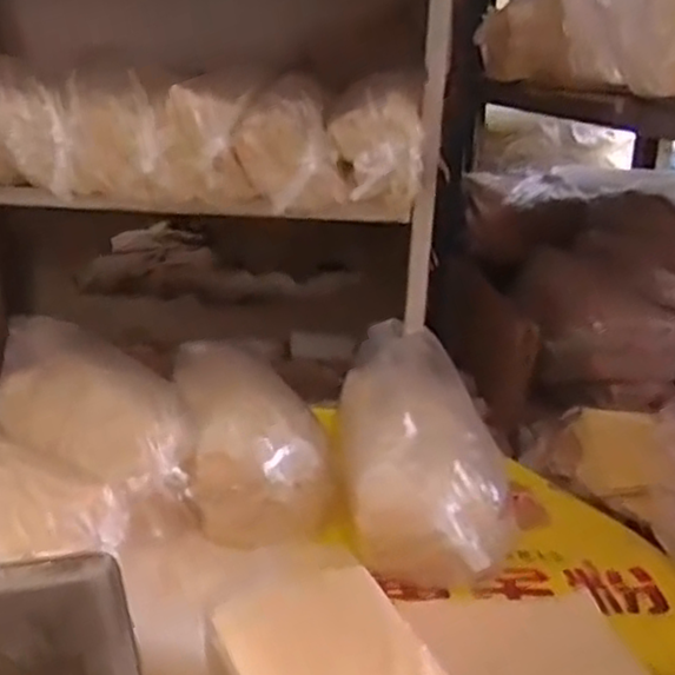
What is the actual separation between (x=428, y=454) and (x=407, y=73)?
785 mm

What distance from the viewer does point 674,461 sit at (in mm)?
1073

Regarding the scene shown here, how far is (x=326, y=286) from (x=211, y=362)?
24.31 inches

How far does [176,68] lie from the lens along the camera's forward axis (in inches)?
58.54

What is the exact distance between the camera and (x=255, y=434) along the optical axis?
0.83 m

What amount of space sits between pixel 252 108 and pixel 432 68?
0.23 m

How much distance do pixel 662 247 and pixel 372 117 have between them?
506 mm

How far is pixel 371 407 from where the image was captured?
3.133ft

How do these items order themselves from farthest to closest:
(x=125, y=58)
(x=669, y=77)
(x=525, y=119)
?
(x=525, y=119) > (x=125, y=58) > (x=669, y=77)

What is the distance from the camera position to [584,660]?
0.65 m

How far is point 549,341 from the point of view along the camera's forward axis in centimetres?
120.2

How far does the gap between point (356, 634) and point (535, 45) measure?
3.067ft

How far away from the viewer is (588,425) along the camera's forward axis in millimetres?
1166

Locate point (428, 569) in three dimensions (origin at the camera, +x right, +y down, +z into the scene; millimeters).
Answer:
(86, 223, 802)

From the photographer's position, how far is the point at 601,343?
1.14 m

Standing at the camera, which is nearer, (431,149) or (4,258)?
(431,149)

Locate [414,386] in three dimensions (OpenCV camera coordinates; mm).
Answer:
(85, 55, 930)

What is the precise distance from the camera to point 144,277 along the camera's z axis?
1926 millimetres

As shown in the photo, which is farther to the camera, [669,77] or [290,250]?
[290,250]

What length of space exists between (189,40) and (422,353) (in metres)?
0.81

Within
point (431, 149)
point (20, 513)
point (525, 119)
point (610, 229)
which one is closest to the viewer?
point (20, 513)

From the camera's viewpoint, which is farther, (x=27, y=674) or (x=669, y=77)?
(x=669, y=77)

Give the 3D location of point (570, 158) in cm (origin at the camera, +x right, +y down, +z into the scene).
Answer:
(56.0, -43.2, 201.2)
